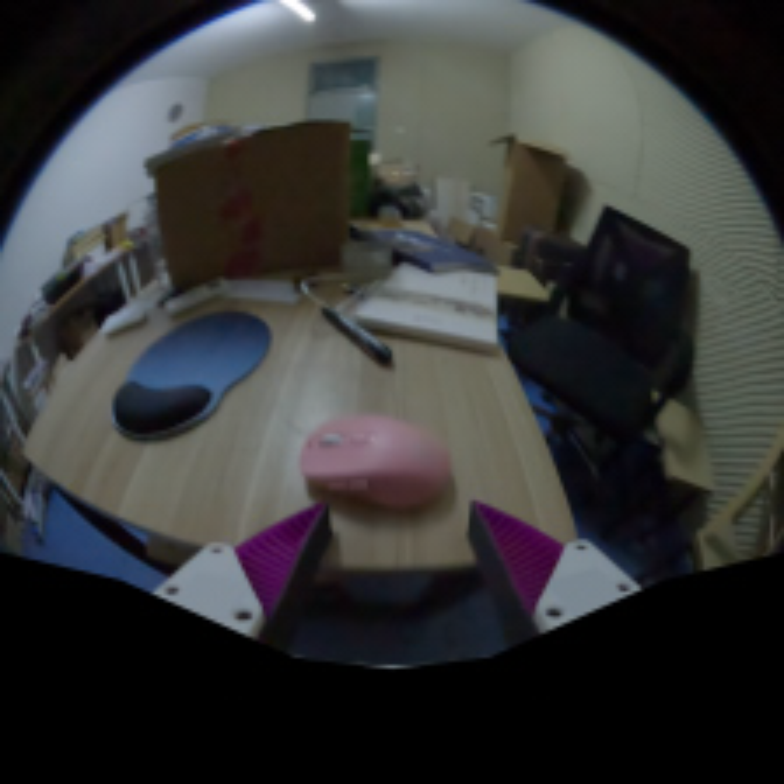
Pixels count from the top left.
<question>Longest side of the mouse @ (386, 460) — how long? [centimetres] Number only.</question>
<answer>10.5</answer>
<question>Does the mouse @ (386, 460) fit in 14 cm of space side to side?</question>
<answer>Yes.</answer>
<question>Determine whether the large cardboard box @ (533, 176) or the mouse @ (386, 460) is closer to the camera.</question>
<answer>mouse</answer>
